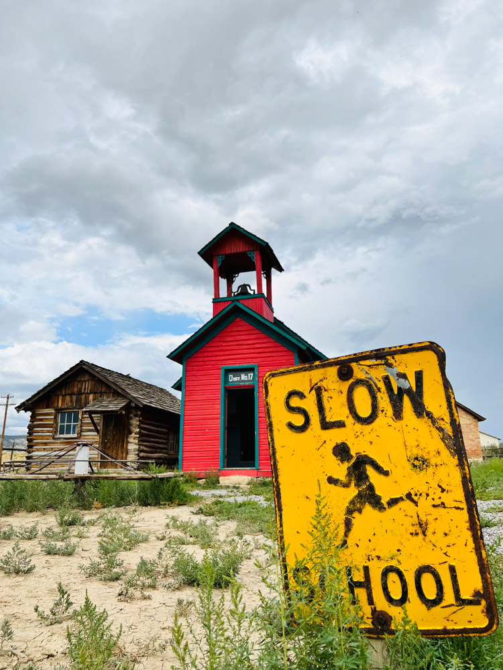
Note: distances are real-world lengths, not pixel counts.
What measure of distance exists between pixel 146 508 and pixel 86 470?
192 cm

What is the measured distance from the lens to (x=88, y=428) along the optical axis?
1886 centimetres

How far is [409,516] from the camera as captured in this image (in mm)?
1730

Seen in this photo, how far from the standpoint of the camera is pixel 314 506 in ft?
6.15

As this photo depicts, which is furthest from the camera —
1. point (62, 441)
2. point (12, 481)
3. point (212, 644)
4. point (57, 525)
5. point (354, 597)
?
point (62, 441)

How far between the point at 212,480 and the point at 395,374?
11.5 meters

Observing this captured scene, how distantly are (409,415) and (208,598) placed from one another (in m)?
1.04

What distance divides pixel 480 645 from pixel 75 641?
221cm

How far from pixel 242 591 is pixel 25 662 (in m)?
1.80

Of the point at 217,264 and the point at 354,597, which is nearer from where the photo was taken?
the point at 354,597

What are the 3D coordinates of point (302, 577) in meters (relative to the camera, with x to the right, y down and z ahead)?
(0.20, 0.96, 1.69)

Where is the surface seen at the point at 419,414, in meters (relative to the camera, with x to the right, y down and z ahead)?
(0.70, 0.33, 1.77)

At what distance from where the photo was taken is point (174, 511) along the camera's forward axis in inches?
308

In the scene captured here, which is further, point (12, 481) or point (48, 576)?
point (12, 481)

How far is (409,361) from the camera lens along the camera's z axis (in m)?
1.81

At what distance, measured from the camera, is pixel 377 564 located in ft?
5.78

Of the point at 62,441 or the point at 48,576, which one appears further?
the point at 62,441

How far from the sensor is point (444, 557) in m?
1.67

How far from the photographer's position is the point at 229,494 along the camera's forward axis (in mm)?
10219

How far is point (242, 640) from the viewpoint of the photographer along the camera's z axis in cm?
163

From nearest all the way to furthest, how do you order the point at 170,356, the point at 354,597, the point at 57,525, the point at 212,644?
1. the point at 212,644
2. the point at 354,597
3. the point at 57,525
4. the point at 170,356

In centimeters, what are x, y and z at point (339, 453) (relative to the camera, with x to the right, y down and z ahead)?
(39, 52, 188)

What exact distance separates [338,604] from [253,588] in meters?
2.61
